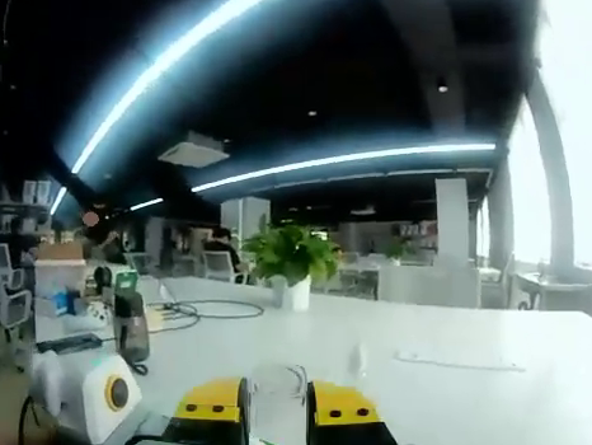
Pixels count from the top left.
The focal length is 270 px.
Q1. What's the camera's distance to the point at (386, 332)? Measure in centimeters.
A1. about 68.5 centimeters

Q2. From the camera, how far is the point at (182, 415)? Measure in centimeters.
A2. about 6.3 centimeters

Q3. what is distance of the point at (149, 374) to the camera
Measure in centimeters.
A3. about 36.5 centimeters

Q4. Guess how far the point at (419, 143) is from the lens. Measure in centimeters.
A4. about 353.7 centimeters

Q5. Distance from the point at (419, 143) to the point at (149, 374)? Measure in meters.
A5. about 4.047 meters

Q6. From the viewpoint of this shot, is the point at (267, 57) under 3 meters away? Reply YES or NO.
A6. YES

